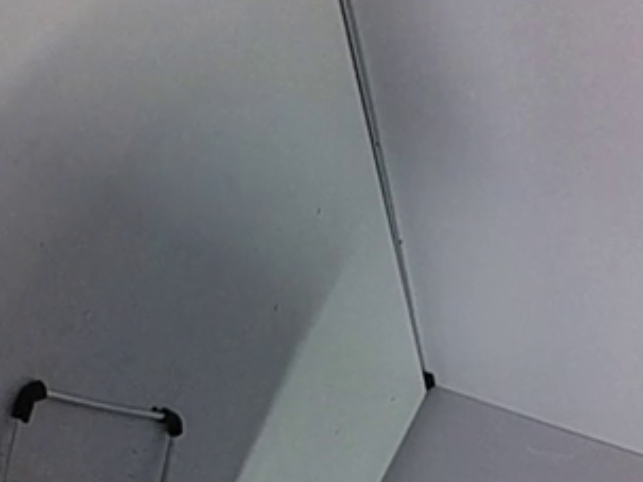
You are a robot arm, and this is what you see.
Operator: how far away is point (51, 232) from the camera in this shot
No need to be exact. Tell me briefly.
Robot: Point (51, 232) lies at roughly 37 cm from the camera.
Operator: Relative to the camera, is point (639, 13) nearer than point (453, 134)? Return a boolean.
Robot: True
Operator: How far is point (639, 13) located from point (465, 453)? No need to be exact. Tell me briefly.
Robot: The vector from point (639, 13) to point (465, 453) has a length of 68 cm.
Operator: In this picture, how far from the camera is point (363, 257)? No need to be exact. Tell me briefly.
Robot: Looking through the camera, point (363, 257) is about 73 cm away.
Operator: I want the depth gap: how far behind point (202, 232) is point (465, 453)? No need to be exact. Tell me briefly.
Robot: From the viewpoint, point (465, 453) is farther than point (202, 232) by approximately 49 cm.
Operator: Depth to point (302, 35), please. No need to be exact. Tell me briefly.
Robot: From where the picture was taken, point (302, 35) is about 54 cm away.
